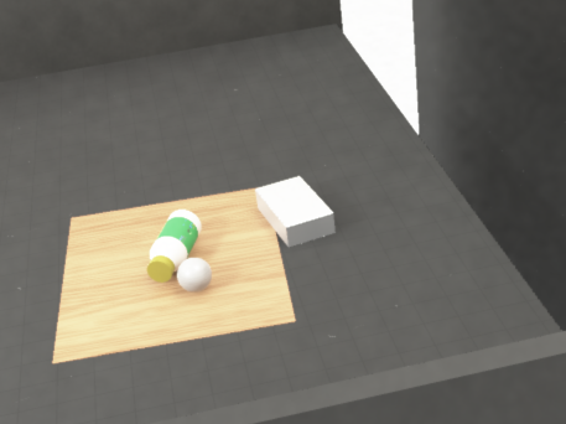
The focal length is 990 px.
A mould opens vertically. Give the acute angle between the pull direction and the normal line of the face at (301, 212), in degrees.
0°.
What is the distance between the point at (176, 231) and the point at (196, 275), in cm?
8.9 cm.
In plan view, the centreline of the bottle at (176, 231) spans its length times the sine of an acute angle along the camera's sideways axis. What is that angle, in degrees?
16°.
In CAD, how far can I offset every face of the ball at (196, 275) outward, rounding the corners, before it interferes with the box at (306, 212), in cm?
10.8 cm.
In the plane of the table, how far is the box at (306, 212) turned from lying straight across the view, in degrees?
69°.
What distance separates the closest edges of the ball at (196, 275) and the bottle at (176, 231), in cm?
0.9 cm.
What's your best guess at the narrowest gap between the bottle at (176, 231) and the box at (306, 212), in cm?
8.5 cm.
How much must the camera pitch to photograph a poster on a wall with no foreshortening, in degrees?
30°.
